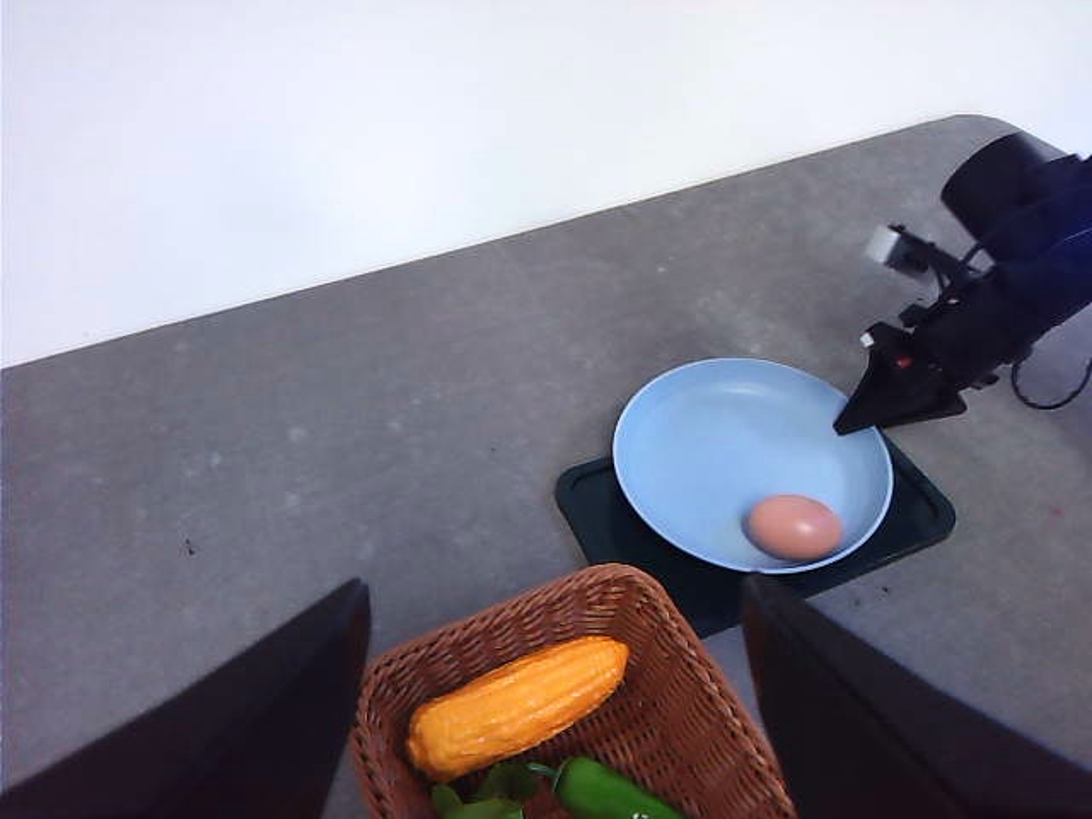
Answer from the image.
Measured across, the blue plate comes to 20.8 cm.
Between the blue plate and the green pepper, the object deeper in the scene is the blue plate.
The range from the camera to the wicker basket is 45.7 cm.
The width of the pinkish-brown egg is 6.5 cm.
